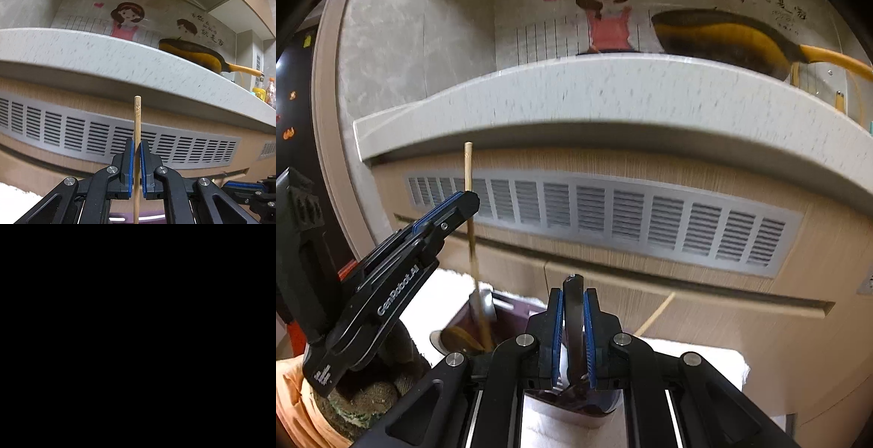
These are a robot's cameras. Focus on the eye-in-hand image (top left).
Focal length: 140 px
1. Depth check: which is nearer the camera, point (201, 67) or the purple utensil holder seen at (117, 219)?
The purple utensil holder seen at (117, 219)
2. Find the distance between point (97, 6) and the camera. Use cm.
62.1 centimeters
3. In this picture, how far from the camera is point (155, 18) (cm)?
70.5 centimeters
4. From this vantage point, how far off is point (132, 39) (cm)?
71.0 centimeters
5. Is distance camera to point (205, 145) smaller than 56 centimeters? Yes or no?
Yes
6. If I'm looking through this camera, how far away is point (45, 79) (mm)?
165 millimeters
